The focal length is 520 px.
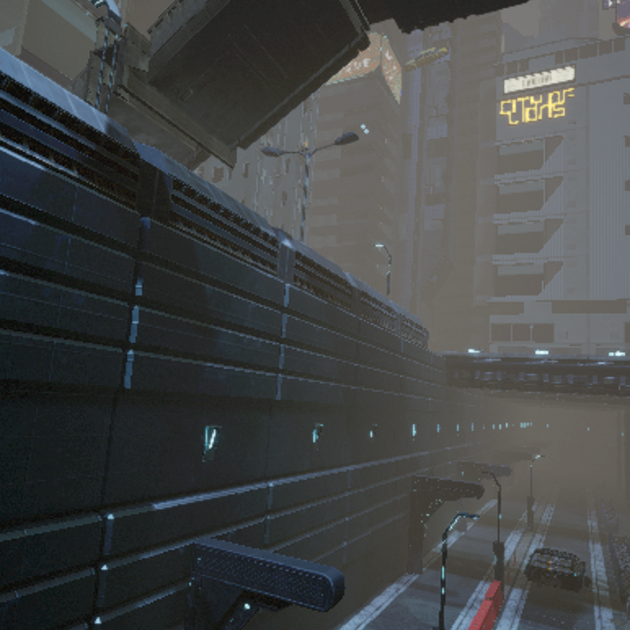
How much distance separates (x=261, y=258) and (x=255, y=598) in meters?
9.09

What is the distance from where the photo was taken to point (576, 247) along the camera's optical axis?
70264 mm

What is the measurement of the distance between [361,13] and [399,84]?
211 ft

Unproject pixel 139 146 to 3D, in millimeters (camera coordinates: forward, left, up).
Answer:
(12310, 4150, 3976)

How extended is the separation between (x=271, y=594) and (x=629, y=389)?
2735 centimetres

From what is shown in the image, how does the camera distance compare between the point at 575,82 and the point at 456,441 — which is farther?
the point at 575,82

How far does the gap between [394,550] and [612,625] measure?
9.51 meters

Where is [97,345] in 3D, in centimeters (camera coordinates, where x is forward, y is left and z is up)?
(971, 410, -57)

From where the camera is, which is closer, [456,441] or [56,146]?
[56,146]

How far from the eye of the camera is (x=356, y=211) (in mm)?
66784

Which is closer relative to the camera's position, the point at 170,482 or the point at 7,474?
the point at 7,474

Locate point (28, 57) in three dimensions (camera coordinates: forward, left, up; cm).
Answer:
(2646, 1457, 1304)

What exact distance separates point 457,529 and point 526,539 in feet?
15.2

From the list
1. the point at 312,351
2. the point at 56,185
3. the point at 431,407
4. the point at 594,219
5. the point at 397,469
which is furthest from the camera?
the point at 594,219

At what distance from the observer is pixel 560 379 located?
31.9 metres

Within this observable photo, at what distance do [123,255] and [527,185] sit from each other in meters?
75.2

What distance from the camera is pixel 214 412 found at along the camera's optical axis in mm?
13097

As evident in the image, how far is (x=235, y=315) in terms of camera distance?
44.6 feet

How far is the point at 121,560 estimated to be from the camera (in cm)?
1014

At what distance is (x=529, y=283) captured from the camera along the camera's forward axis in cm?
7265

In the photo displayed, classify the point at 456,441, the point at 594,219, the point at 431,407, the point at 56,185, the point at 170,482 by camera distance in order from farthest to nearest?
the point at 594,219, the point at 456,441, the point at 431,407, the point at 170,482, the point at 56,185

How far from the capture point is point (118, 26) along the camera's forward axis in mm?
14117

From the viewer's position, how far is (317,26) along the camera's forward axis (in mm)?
16575
